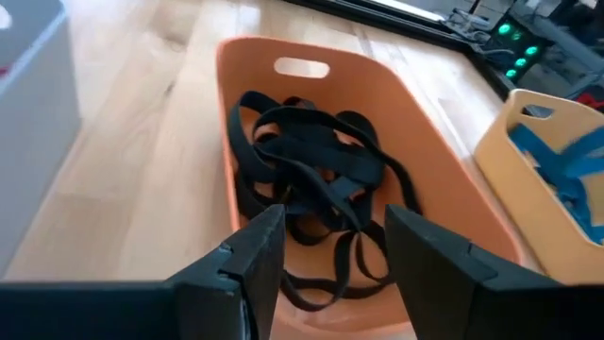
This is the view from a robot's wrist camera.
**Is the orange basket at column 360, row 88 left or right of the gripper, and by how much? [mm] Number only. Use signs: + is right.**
40

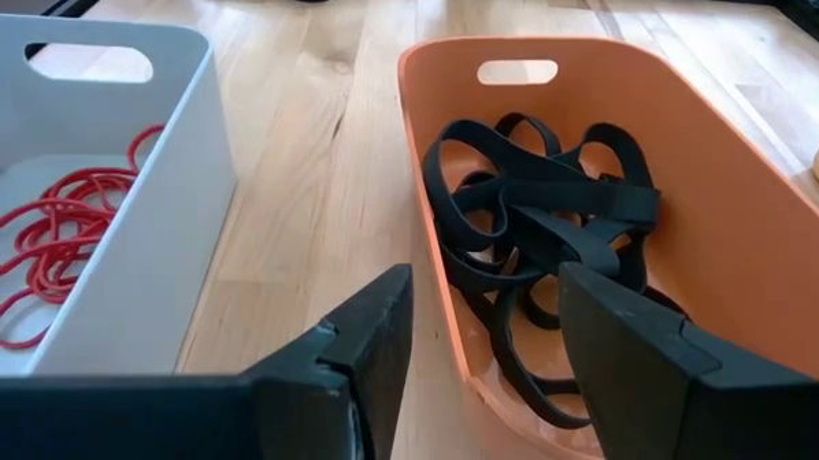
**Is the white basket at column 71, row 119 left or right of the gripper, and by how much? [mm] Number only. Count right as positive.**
-208

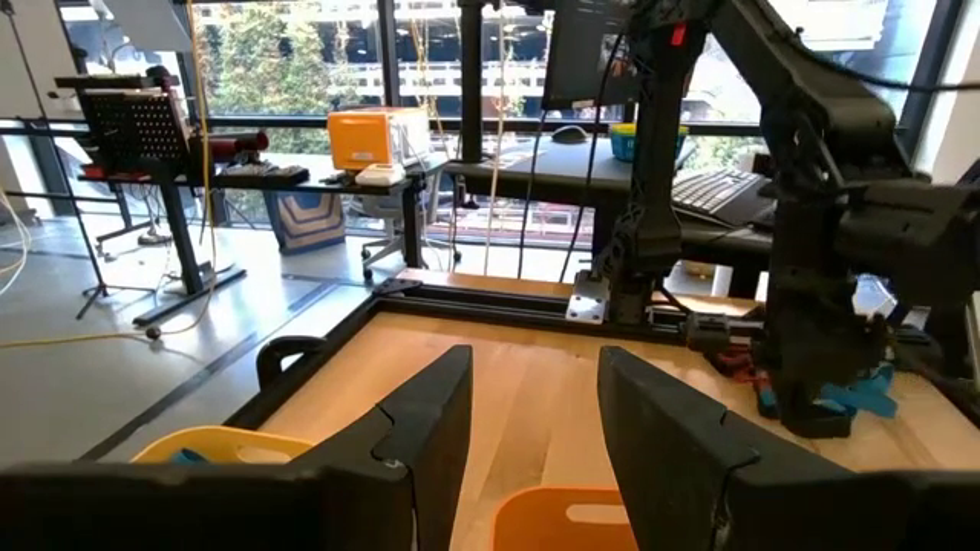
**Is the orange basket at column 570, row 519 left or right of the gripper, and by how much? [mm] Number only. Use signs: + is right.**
39

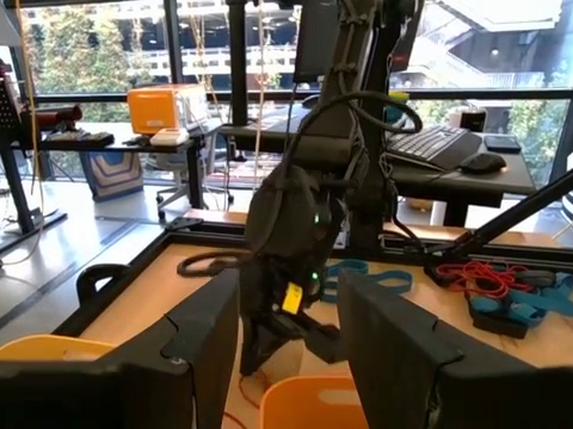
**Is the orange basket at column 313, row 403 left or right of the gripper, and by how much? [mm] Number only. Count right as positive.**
38

